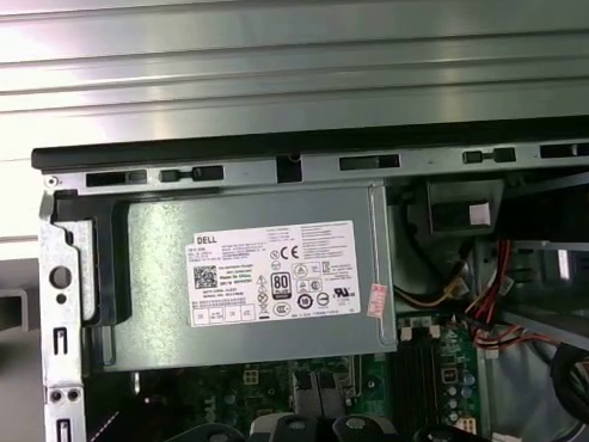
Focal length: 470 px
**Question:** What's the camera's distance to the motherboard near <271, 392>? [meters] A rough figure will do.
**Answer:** 0.35 meters.

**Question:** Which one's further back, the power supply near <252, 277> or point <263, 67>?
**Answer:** Point <263, 67>.

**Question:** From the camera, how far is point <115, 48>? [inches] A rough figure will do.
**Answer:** 15 inches.

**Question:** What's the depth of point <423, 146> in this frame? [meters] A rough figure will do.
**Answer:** 0.21 meters.

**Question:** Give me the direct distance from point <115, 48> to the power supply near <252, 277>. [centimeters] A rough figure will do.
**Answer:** 26 centimeters.

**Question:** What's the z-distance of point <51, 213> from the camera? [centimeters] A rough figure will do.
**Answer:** 20 centimeters.

